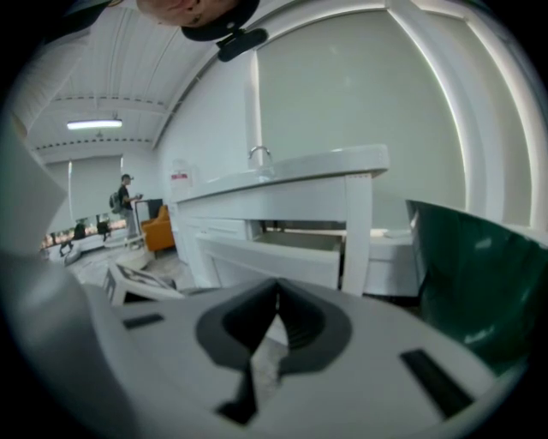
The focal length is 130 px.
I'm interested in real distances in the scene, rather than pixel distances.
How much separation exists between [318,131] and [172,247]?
2956 mm

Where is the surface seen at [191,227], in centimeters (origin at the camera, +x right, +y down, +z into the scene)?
(-46.7, 6.1, 62.9)

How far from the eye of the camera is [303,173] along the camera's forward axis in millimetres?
268

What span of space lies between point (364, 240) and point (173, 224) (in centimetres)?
187.8

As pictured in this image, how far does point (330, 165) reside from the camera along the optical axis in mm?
238

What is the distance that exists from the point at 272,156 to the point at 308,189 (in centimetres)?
87.5

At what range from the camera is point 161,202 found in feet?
9.099

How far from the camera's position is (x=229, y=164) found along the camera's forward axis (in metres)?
1.074

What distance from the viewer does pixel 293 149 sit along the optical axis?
0.923m

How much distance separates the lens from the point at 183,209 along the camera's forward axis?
65.8 cm

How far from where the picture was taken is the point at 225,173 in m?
1.116

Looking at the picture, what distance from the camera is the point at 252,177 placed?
336 mm

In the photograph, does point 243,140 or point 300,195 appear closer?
point 300,195

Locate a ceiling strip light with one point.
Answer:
(95,126)

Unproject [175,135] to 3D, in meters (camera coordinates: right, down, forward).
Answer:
(-1.894, -1.499, 1.799)

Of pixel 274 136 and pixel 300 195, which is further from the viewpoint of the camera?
pixel 274 136

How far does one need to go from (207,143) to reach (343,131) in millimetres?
1330

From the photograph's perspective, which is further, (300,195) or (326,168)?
(300,195)
